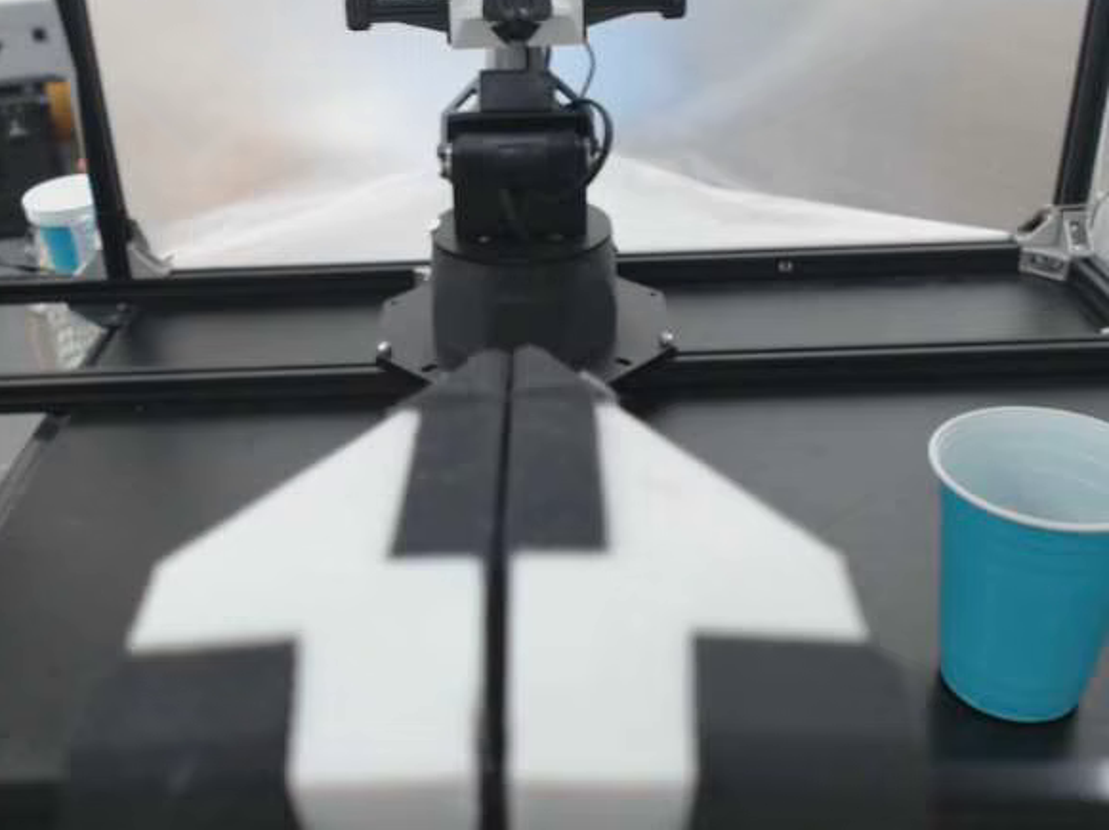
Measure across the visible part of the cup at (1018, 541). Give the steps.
Real size ≈ 14.0 cm
Edge pixels: (1018, 407), (1018, 722)
Size in pixels = 722 - 407 = 315 px
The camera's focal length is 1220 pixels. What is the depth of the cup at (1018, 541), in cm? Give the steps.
Distance = focal length × real size / size in pixels = 1220 × 14.0 / 315 = 54.2 cm
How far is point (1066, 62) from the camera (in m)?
0.978
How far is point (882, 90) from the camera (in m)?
0.996
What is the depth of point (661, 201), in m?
1.053
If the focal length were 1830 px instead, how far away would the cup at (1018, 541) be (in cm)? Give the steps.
Distance = focal length × real size / size in pixels = 1830 × 14.0 / 315 = 81.3 cm
